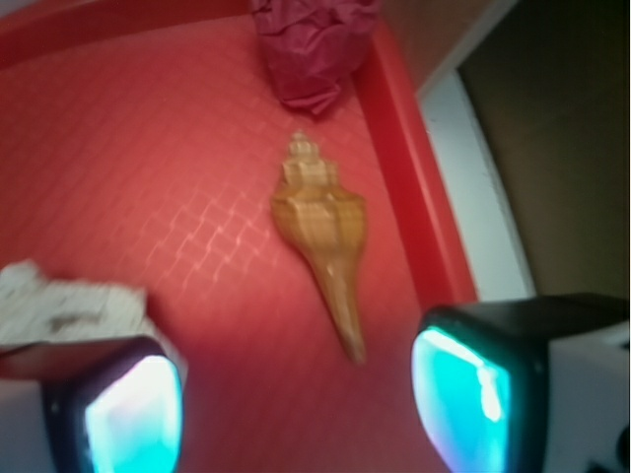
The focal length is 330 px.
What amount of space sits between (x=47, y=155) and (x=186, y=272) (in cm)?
7.1

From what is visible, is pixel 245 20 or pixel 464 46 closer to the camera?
pixel 464 46

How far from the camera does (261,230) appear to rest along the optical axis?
0.127m

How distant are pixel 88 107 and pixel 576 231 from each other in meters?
0.200

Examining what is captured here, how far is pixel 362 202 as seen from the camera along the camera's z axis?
0.363ft

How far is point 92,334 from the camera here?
0.095 metres

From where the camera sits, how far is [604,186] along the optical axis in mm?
105

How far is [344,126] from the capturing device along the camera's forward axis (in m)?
0.138

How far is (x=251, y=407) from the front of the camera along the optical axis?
0.384ft

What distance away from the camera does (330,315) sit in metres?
0.126

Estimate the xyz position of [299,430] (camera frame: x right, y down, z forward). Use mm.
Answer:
(0, 70, 119)

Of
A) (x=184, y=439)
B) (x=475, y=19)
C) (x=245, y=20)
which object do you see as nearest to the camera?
(x=475, y=19)

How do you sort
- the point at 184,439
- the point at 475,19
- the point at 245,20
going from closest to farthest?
1. the point at 475,19
2. the point at 184,439
3. the point at 245,20

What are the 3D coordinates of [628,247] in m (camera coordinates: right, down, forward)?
(0.115, 0.002, 0.101)

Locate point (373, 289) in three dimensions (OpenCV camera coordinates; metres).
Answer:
(0.029, 0.019, 0.130)

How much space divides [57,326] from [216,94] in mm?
102

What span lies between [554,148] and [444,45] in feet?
0.203

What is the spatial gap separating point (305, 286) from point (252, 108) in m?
0.076

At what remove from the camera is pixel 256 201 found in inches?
5.03

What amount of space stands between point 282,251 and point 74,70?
11.4 centimetres

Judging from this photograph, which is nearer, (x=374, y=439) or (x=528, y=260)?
(x=374, y=439)

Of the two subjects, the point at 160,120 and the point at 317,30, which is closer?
the point at 317,30

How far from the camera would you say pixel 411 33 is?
11.9 centimetres
